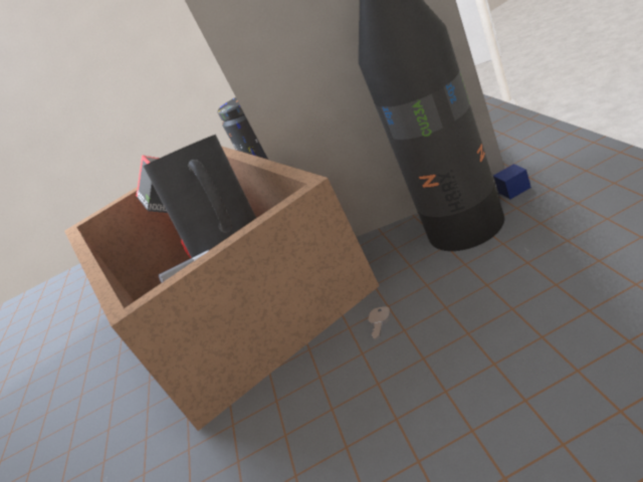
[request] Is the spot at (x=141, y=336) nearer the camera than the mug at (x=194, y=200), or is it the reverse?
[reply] spot at (x=141, y=336)
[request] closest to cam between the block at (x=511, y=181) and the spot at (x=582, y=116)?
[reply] block at (x=511, y=181)
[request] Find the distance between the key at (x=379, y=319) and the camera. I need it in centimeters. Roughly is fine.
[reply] 47
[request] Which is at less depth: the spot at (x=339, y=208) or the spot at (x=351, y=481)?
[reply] spot at (x=351, y=481)
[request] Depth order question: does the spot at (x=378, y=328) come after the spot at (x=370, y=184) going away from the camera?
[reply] No
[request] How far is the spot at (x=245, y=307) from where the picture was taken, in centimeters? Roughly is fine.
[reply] 45
